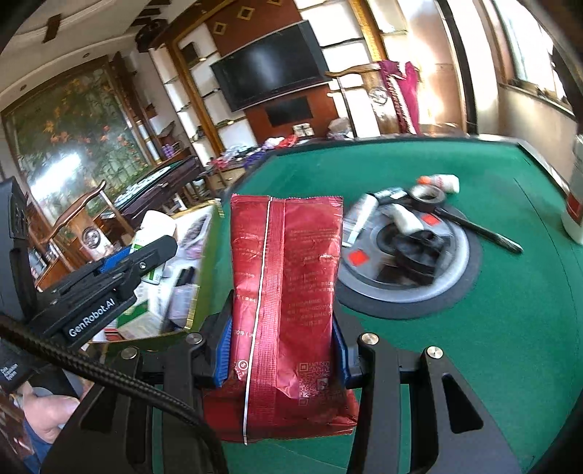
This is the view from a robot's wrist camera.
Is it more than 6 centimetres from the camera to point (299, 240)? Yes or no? yes
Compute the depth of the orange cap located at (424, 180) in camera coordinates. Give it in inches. 12.0 inches
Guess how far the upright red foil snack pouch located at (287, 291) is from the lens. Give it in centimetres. 10.2 centimetres
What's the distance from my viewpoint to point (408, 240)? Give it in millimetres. 219 millimetres
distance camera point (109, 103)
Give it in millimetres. 2022 millimetres
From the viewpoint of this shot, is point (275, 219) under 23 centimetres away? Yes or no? yes
